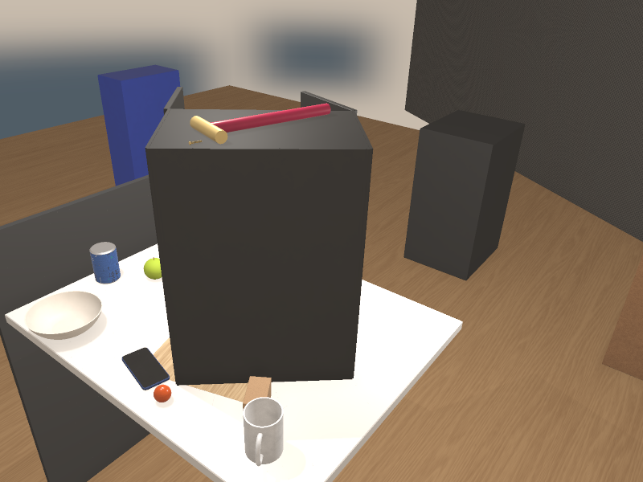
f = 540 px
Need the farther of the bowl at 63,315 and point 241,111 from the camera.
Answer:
the bowl at 63,315
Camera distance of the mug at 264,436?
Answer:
107 cm
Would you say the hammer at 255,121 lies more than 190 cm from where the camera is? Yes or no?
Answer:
no
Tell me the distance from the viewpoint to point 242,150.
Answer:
102 cm
